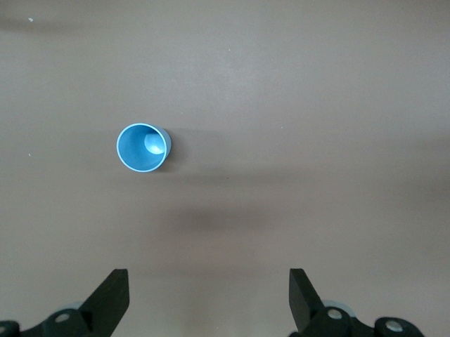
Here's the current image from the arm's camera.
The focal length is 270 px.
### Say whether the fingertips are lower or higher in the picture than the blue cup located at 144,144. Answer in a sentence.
The fingertips are lower in the picture.

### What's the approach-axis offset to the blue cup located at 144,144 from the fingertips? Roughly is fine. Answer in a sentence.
The fingertips would come level with the blue cup located at 144,144 after a forward move of 37 centimeters.

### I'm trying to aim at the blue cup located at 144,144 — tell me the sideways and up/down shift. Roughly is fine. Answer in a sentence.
The planar move that aligns the end effector with the blue cup located at 144,144 is 15 centimeters left and 8 centimeters up.

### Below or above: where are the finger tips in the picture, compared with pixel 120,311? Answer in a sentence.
In the picture, the finger tips are above pixel 120,311.

